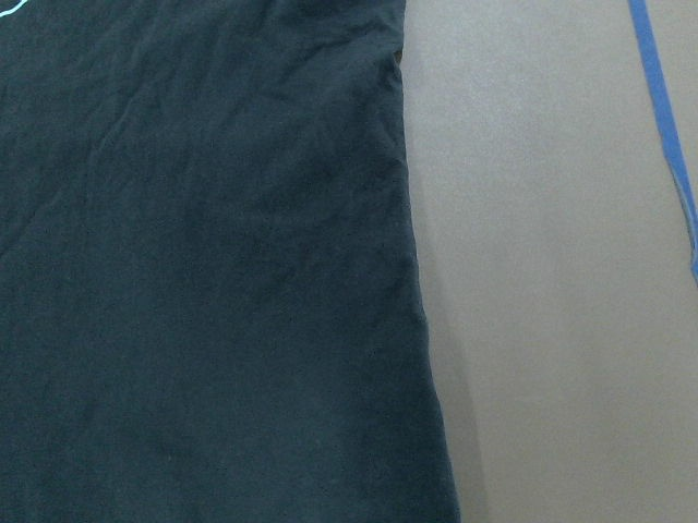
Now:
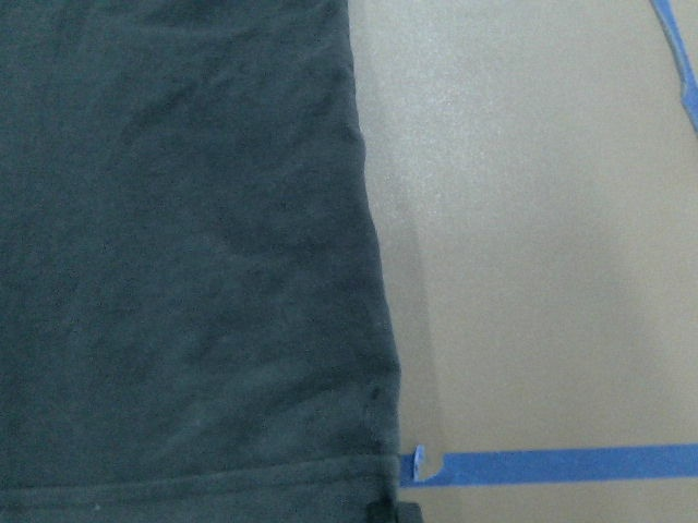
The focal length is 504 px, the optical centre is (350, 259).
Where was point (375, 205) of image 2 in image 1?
[437, 371]
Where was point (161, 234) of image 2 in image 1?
[281, 400]
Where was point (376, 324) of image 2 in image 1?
[442, 479]
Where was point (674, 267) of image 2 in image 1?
[675, 423]
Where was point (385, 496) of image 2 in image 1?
out of view
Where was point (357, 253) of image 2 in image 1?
[425, 421]
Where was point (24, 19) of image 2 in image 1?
[158, 211]
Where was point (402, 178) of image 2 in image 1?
[458, 347]
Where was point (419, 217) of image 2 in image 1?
[471, 381]
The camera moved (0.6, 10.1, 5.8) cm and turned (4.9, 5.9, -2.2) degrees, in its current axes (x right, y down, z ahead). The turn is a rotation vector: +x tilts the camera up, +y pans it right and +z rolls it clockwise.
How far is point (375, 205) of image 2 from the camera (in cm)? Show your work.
Match in image 1: (437, 371)
Lens distortion: small
Without the rotation = (437, 371) rotated by (-4.9, -5.9, 2.2) degrees = (380, 418)
Disparity in y = 418 - 205 = 213 px
Pixels from centre = 418 - 259 = 159 px
Depth = (focal length * move down - pixels from centre * move ahead) / disparity = (504 * 10.1 - 159 * 5.8) / 213 = (5090.4 - 922.2) / 213 = 4168.2 / 213 = 19.6 cm
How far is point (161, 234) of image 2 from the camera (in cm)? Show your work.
Match in image 1: (281, 400)
Lens distortion: small
Without the rotation = (281, 400) rotated by (-4.9, -5.9, 2.2) degrees = (218, 447)
Disparity in y = 447 - 234 = 213 px
Pixels from centre = 447 - 259 = 188 px
Depth = (focal length * move down - pixels from centre * move ahead) / disparity = (504 * 10.1 - 188 * 5.8) / 213 = (5090.4 - 1090.4) / 213 = 4000 / 213 = 18.8 cm
